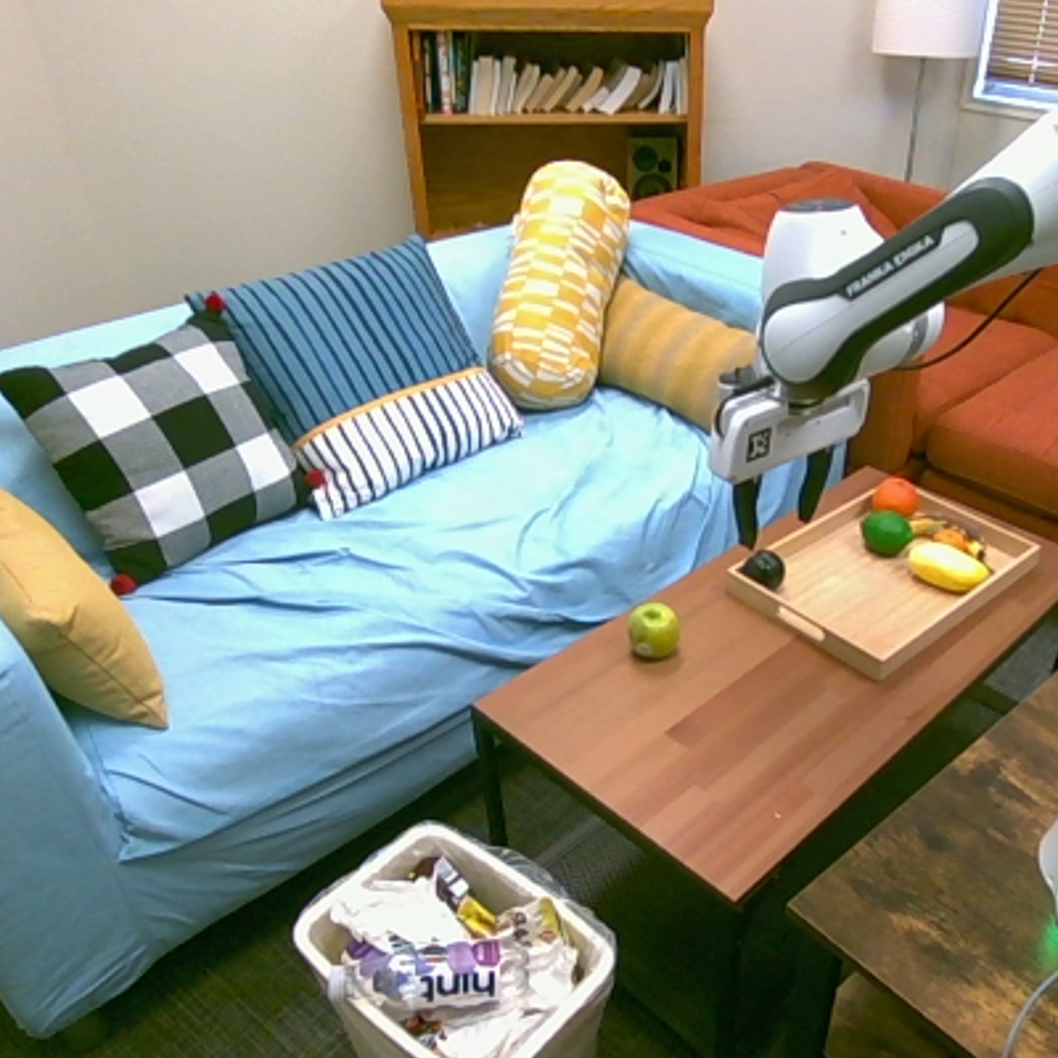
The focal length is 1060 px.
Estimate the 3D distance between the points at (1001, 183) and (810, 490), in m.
0.456
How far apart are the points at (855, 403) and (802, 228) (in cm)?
22.9
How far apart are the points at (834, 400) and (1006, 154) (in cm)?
36.4
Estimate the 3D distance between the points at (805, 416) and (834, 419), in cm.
4.6
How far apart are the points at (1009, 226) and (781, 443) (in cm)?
35.9
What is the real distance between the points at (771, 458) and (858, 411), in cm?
12.9
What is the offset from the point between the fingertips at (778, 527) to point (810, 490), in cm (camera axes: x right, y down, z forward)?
3.4, -4.0, -0.2
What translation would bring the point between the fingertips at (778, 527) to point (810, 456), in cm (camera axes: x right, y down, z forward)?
3.2, -7.5, -2.1
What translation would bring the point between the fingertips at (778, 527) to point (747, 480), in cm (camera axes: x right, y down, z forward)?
-4.0, -4.3, -9.1
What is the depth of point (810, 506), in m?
1.159
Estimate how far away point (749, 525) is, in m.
1.104
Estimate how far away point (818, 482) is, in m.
1.144
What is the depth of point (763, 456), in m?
1.046
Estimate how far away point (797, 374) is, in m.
0.877
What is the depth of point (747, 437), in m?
1.017
